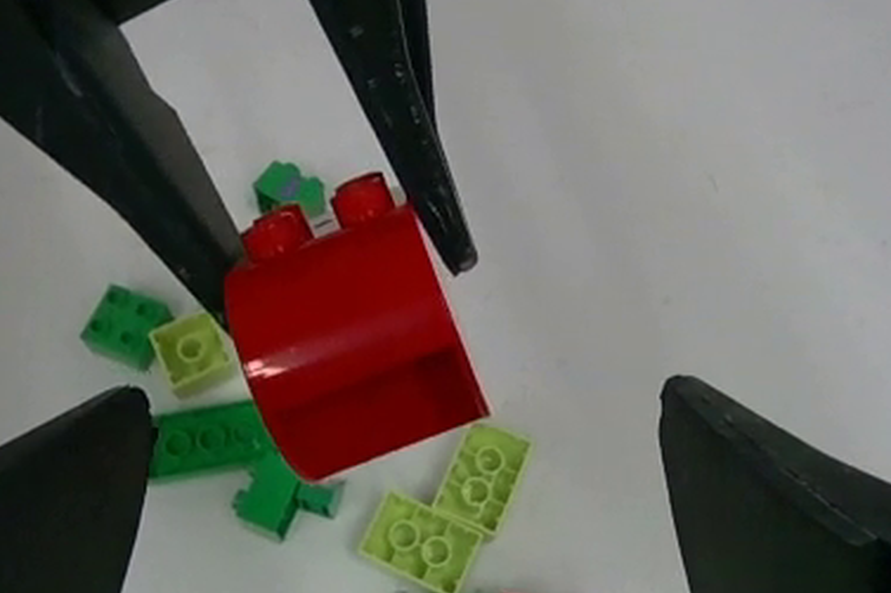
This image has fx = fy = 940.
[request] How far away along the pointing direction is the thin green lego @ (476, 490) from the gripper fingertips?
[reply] 12.2 centimetres
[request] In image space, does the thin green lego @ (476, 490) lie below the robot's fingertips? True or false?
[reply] true
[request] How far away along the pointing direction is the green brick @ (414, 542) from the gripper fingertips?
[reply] 9.7 centimetres
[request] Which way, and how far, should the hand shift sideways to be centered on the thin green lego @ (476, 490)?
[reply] right: 2.4 centimetres
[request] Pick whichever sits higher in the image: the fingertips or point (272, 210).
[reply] point (272, 210)
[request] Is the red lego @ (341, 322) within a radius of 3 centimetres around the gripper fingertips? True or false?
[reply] true
